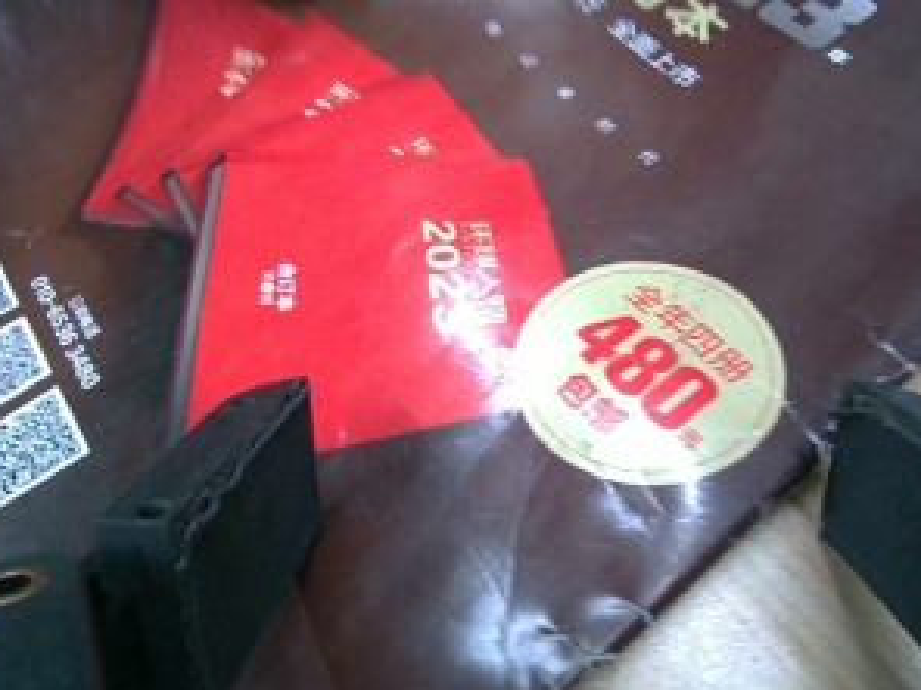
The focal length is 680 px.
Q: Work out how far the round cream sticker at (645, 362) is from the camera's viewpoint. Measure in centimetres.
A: 10.8 cm
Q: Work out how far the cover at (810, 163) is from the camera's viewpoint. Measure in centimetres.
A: 12.8 cm
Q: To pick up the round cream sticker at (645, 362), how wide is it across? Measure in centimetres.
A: 4.2 cm
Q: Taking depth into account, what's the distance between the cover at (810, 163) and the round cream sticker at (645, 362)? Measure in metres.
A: 0.055 m
